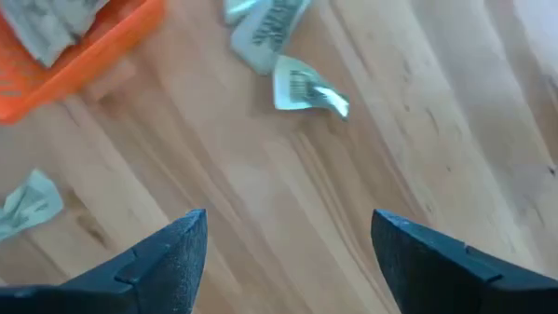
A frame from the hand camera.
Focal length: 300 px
### How should I move, left or right, to get my gripper in line with the orange tray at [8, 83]?
left

### Along the gripper's pointing direction, how far is the fingertip plane from the orange tray in mm? Just the number.
78

### Teleop check: in the wrist view, should I jog up or down to line up with the orange tray, and how far in mm?
up 41

